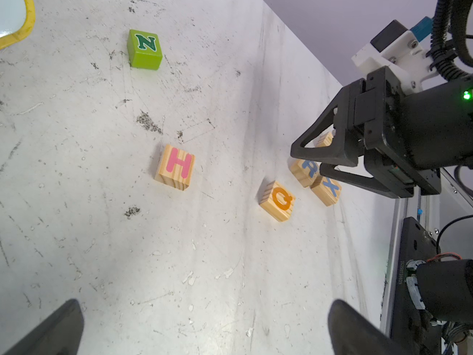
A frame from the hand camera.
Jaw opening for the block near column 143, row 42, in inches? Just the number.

1.3

